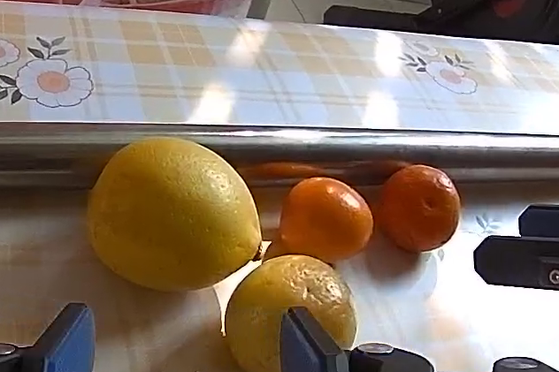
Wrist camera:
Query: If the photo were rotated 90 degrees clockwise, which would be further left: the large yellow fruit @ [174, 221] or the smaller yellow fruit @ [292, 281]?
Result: the smaller yellow fruit
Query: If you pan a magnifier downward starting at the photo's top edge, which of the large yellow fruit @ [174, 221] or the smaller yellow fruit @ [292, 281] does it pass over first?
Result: the large yellow fruit
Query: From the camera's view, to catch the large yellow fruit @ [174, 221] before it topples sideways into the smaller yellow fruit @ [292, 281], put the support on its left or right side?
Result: right
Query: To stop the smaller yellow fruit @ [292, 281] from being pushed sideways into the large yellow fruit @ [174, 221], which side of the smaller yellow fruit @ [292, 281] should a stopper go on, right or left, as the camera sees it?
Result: left
